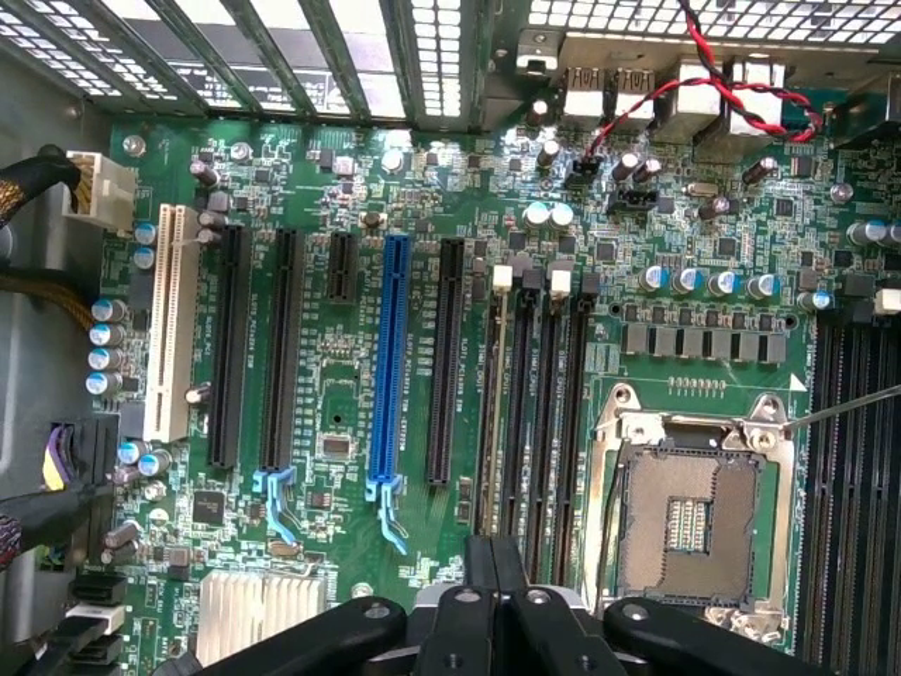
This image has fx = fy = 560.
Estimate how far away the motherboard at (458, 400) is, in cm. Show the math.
Physical size ≈ 27.2 cm
Edge pixels: (101, 395), (809, 405)
Size in the image = √((809 - 101)² + (405 - 395)²) = 708 px
Depth = focal length × physical size / size in the image = 560 × 27.2 / 708 = 21.5 cm
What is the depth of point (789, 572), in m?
0.209
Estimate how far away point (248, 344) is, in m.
0.212
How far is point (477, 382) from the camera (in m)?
0.211
